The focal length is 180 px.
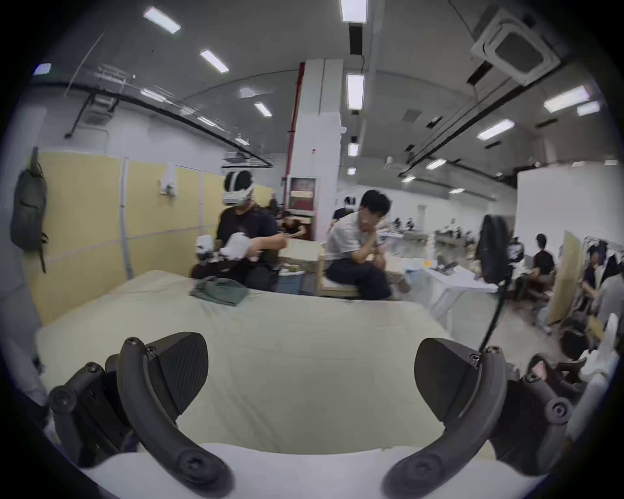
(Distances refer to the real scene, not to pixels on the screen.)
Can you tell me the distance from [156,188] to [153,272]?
2.480 feet

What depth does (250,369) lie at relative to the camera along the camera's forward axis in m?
0.497

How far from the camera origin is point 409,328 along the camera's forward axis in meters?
0.764

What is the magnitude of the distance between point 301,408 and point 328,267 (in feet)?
3.978

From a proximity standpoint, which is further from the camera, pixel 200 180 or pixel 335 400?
pixel 200 180

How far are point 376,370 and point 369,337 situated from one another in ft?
0.629

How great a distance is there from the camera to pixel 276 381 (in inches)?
18.35

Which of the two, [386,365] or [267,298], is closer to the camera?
[386,365]

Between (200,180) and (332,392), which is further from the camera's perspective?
(200,180)

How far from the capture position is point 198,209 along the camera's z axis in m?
1.758

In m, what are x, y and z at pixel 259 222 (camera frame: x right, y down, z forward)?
(-0.367, -0.192, 1.256)

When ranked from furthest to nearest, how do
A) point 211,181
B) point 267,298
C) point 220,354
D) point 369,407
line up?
point 211,181 > point 267,298 > point 220,354 > point 369,407

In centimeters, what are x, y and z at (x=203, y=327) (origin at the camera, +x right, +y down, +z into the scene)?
(-45.4, 32.7, 64.6)

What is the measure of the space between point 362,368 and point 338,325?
0.273m

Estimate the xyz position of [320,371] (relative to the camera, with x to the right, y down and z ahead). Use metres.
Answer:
(0.026, 0.400, 0.524)

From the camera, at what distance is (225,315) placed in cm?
76.6

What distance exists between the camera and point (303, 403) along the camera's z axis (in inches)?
15.65

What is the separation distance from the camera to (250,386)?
1.406 ft

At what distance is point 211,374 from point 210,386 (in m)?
0.046

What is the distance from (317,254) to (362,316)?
1342 millimetres

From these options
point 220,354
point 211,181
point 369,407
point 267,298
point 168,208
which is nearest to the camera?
point 369,407

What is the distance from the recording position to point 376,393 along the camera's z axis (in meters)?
0.427

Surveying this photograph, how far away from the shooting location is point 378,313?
0.907 meters
